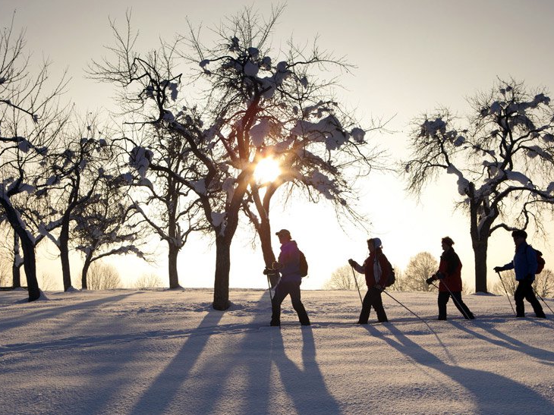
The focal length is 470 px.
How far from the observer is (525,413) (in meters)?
4.05

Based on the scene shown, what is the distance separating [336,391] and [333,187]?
1090 centimetres

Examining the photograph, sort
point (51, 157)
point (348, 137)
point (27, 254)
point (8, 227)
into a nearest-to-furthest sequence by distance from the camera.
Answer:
1. point (348, 137)
2. point (27, 254)
3. point (51, 157)
4. point (8, 227)

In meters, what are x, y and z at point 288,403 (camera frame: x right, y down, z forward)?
(0.11, 1.87, 4.43)

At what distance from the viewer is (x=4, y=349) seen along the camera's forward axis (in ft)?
24.5

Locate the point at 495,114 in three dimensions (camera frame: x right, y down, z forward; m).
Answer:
(10.44, -4.47, 22.33)

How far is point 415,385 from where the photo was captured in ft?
16.0

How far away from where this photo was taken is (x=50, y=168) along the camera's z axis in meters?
20.2

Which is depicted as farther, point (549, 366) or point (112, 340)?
point (112, 340)

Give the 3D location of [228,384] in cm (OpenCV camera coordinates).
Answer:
(-54, 195, 513)

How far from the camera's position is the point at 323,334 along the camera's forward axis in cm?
830

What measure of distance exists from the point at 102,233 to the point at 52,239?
4682 mm

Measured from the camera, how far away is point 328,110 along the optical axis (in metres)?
13.1

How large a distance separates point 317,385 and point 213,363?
1.71m

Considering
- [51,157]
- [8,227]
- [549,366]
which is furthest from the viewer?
[8,227]

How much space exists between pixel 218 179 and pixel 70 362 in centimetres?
996

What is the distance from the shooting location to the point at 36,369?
6.02 meters

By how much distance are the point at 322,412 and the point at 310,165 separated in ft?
38.7

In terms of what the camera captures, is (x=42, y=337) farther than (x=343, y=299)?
No

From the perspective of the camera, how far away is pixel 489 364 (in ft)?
19.1

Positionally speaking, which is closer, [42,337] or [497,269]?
[42,337]

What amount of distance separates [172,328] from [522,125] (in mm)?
20038

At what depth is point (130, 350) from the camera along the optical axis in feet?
23.5
